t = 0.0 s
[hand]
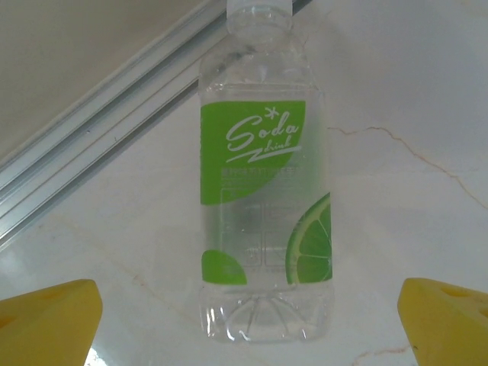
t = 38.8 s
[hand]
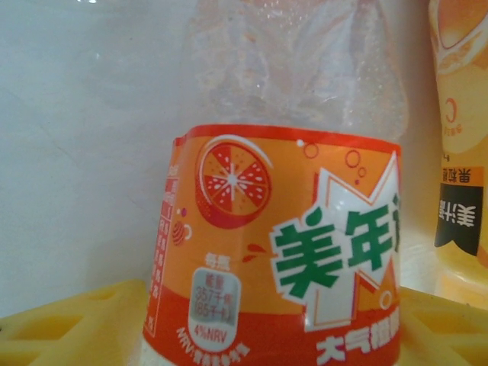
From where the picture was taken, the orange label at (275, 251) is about 2.1 in away.
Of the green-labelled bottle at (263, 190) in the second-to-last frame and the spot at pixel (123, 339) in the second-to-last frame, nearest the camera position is the green-labelled bottle at (263, 190) in the second-to-last frame.
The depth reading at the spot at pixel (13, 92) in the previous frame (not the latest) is 6.4 in.
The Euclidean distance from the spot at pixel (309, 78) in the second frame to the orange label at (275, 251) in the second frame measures 2.8 in.
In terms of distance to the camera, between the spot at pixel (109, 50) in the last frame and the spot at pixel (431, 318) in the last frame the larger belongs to the spot at pixel (109, 50) in the last frame.
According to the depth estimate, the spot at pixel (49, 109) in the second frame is 3.7 in from the camera.
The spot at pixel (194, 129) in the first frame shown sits 6.8 in from the camera.
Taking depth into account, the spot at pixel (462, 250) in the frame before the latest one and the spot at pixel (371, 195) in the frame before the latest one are 2.5 in apart.
